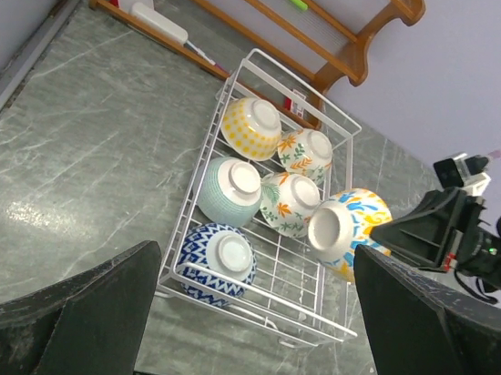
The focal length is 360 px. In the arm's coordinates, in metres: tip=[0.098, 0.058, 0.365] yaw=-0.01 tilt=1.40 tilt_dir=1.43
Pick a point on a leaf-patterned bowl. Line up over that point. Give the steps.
Leaf-patterned bowl: at (291, 197)
Where the gripper would land: (82, 341)
Error right in the picture: about 0.238 m
Error up in the picture: about 0.223 m
Picture right, in the arm's axes = (cos(yaw), sin(yaw)) = (cos(-0.01), sin(-0.01)) = (1.000, -0.010)
Picture up, in the arm's axes = (-sin(yaw), cos(yaw)) = (0.010, 1.000)
Move = error right * picture right + error up * picture up = 0.238 * (1.000, -0.010) + 0.223 * (0.010, 1.000) = (0.240, 0.221) m
Goal = tip + move = (0.098, 0.058) + (0.240, 0.221) = (0.338, 0.279) m
Length of the move = sqrt(0.240^2 + 0.221^2) = 0.326 m
Lined up already (within 0.02 m)? 0.326 >= 0.02, so no
